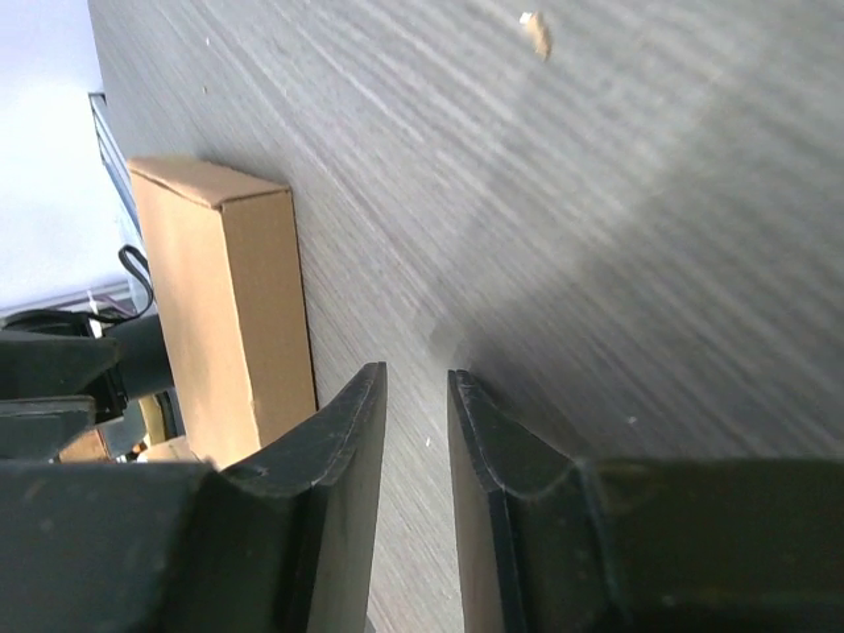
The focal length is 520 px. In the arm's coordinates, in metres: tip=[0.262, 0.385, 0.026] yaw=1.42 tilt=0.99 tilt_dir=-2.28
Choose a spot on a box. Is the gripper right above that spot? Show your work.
Box: at (218, 224)
Where the gripper would land: (445, 366)
Gap right in the picture ≈ -0.096 m
Gap up in the picture ≈ 0.029 m
Picture right, in the arm's axes = (cos(yaw), sin(yaw)) = (cos(1.42), sin(1.42)) = (0.150, 0.989)
Picture up, in the arm's axes = (-sin(yaw), cos(yaw)) = (-0.989, 0.150)
Move = gap right · picture right + gap up · picture up = -0.096 · (0.150, 0.989) + 0.029 · (-0.989, 0.150) = (-0.043, -0.091) m
Target = tip + move = (0.262, 0.385) + (-0.043, -0.091) = (0.219, 0.294) m
Distance to move = √((-0.043)² + (-0.091)²) = 0.101 m
Lined up (within 0.02 m)? 0.101 ≥ 0.02, so no
